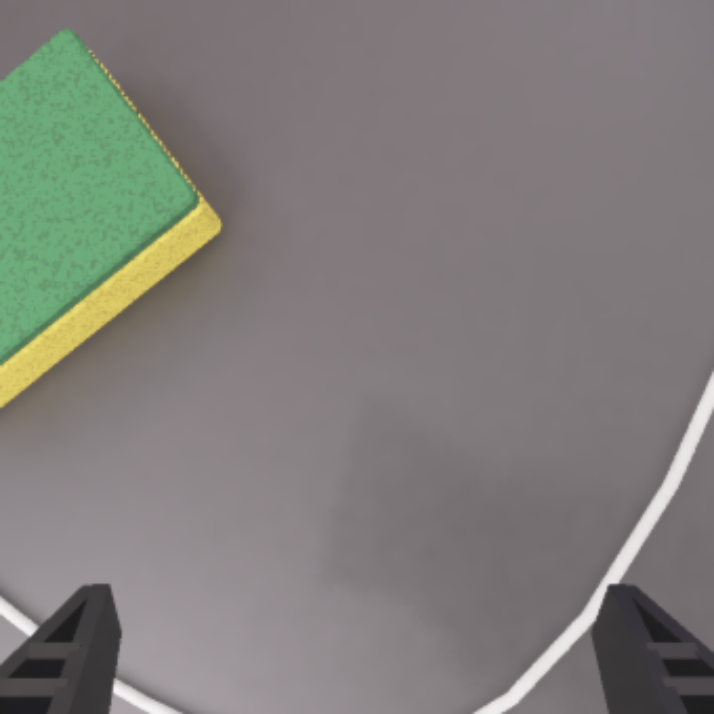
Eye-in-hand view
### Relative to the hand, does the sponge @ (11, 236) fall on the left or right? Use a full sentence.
Compared with the jaws, the sponge @ (11, 236) is off to the left.

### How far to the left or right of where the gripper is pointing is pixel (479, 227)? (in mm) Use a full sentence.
Measured left/right from the fingertips, pixel (479, 227) sits 38 mm to the right.

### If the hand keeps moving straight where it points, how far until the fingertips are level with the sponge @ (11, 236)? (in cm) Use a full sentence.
Moving straight along its axis, the tool tip reaches the level of the sponge @ (11, 236) after 12 cm.

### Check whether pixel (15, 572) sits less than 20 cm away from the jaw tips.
yep

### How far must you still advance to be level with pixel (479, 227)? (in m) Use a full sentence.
Along where the gripper points, the separation between its tips and pixel (479, 227) is 0.13 m.

